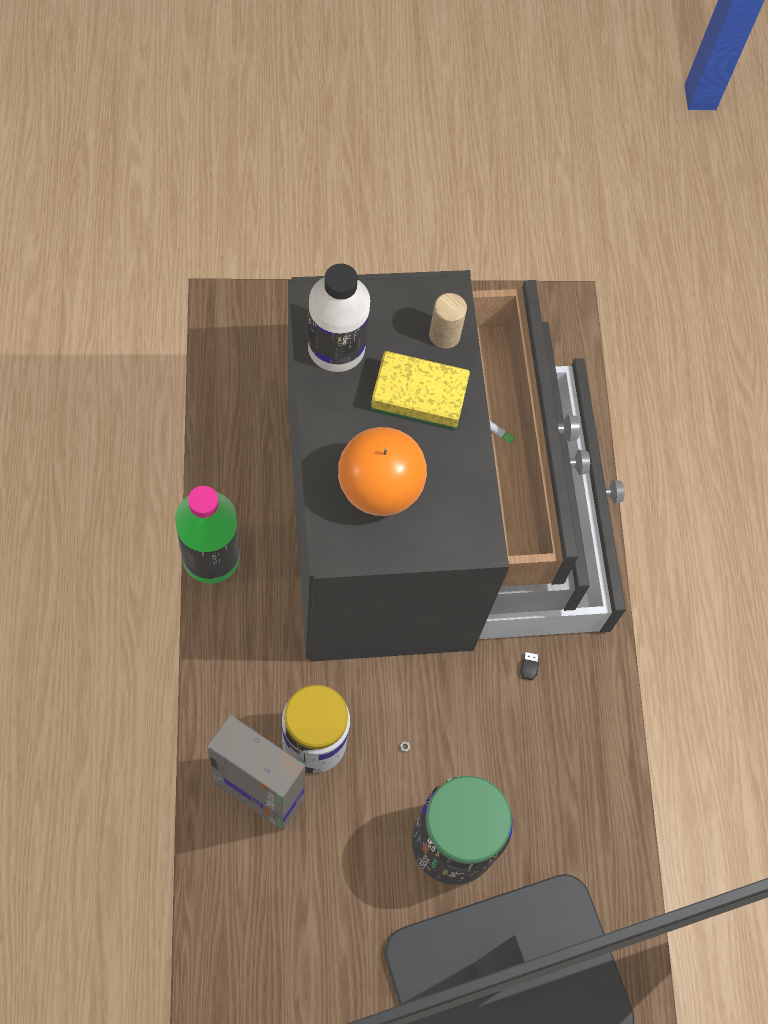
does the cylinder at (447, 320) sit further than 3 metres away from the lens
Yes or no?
No.
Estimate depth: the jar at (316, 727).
1.34 metres.
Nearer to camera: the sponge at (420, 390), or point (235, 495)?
The sponge at (420, 390).
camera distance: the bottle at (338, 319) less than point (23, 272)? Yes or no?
Yes.
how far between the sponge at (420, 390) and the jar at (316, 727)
0.35 metres.
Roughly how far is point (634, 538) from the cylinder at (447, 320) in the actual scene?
1.09 metres.
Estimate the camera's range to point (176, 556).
2.23 metres.
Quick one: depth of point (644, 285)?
2.50 metres.
